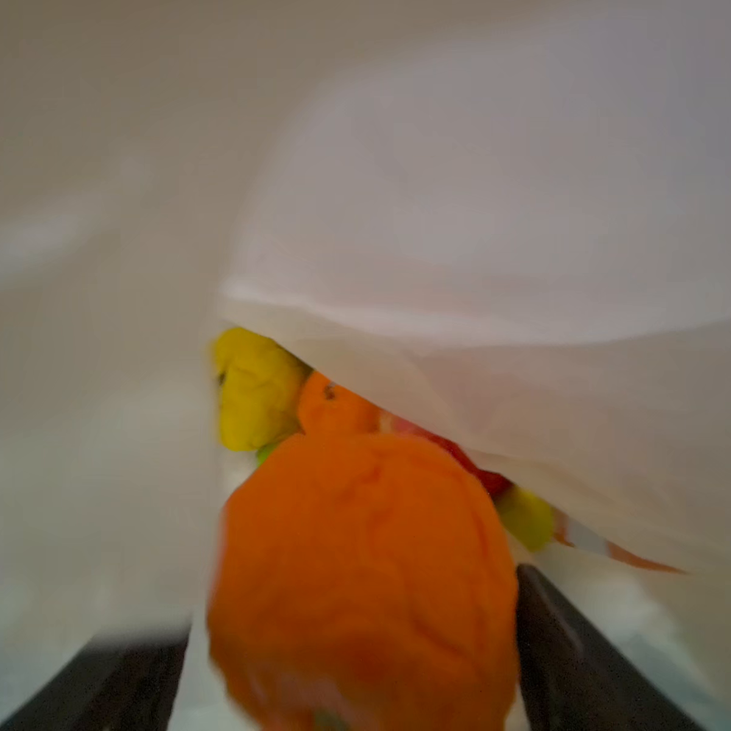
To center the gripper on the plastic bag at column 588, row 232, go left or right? right
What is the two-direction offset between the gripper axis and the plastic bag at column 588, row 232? right: 13.5 centimeters / up: 4.3 centimeters
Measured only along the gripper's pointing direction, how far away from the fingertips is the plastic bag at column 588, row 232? 16.9 centimeters
